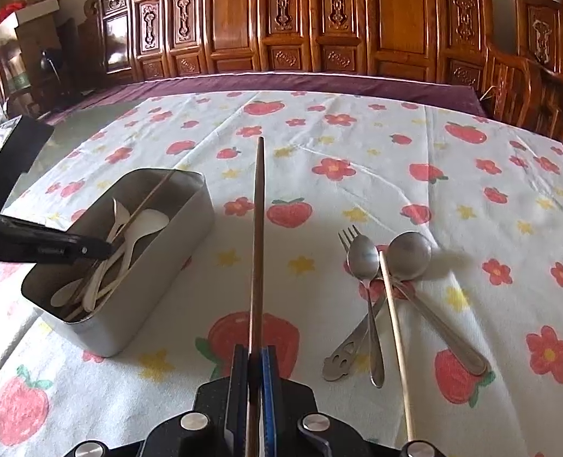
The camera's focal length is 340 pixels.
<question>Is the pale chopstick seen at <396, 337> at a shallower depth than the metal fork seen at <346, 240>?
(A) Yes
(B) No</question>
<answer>A</answer>
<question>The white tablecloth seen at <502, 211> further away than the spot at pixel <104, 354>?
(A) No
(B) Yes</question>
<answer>B</answer>
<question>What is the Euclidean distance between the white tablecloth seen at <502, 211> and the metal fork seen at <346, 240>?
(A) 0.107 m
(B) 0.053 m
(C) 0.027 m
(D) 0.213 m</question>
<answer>D</answer>
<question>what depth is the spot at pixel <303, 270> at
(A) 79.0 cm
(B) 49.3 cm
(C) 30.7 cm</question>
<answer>C</answer>
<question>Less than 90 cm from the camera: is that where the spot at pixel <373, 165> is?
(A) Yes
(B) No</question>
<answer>A</answer>
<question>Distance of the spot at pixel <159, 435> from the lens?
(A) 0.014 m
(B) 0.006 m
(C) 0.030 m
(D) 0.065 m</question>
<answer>D</answer>
